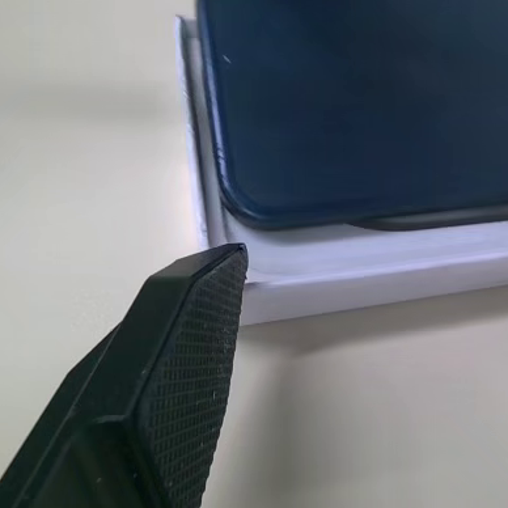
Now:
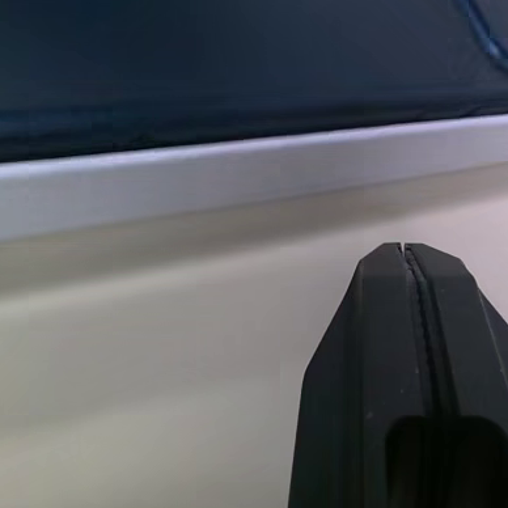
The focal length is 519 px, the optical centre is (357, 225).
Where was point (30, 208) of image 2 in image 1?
[313, 308]
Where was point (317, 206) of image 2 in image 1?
[493, 303]
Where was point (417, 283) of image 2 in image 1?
on the gripper
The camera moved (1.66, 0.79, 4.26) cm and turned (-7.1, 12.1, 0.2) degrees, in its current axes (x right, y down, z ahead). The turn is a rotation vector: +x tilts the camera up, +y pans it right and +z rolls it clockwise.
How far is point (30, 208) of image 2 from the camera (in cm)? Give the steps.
Same point in image 1: (313, 308)
Lens distortion: small
Without the rotation = (313, 308) rotated by (7.1, -12.1, -0.2) degrees = (200, 245)
Shift in x = 200 - 30 = 170 px
Pixels from centre = 200 - 357 = -157 px
Depth = (focal length × move right - pixels from centre × move ahead) / shift = (519 × 1.66 - (-157) × 4.26) / 170 = (861.54 - (-668.82)) / 170 = 1530.36 / 170 = 9.0 cm
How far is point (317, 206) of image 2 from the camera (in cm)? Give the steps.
Same point in image 1: (493, 303)
Lens distortion: small
Without the rotation = (493, 303) rotated by (7.1, -12.1, -0.2) degrees = (380, 236)
Shift in x = 380 - 317 = 63 px
Pixels from centre = 380 - 357 = 23 px
Depth = (focal length × move right - pixels from centre × move ahead) / shift = (519 × 1.66 - 23 × 4.26) / 63 = (861.54 - 97.98) / 63 = 763.56 / 63 = 12.1 cm
